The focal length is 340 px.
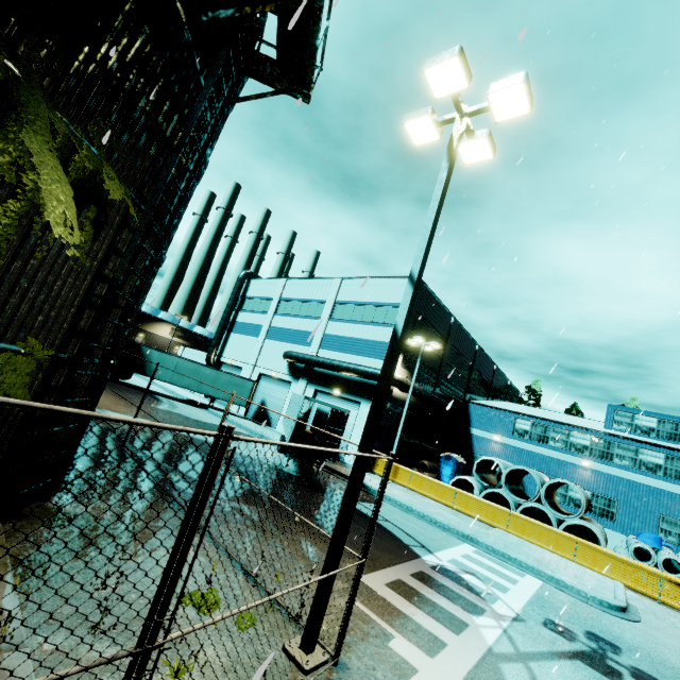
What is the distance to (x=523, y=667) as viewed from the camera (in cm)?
677

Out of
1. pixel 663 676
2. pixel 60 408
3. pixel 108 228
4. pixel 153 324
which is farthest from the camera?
pixel 153 324

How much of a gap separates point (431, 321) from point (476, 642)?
79.5 feet

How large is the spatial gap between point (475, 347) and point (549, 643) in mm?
32408

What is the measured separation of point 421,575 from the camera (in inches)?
380

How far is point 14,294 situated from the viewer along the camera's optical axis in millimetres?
4633

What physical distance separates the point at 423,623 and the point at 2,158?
411 inches

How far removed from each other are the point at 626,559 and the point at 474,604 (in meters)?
11.7

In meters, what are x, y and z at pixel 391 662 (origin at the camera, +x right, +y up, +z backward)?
(0.86, -5.40, -5.70)

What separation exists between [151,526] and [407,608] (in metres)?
5.91

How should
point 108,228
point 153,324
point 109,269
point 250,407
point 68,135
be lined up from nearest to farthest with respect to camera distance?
point 68,135
point 108,228
point 109,269
point 250,407
point 153,324

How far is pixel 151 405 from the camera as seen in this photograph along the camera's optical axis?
920 inches

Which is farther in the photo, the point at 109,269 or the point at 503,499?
the point at 503,499

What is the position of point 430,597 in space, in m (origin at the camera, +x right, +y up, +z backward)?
(2.26, -6.42, -8.48)

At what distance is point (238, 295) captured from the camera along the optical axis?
4075 cm

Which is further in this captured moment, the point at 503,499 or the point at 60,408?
the point at 503,499

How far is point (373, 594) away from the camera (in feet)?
25.3

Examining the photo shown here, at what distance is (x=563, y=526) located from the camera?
18250mm

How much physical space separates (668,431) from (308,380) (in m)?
27.2

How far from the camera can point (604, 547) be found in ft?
56.1

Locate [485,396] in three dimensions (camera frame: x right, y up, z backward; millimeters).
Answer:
(18222, -7142, -42719)

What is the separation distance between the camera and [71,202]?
3.79 m

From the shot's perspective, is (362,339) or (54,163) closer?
(54,163)
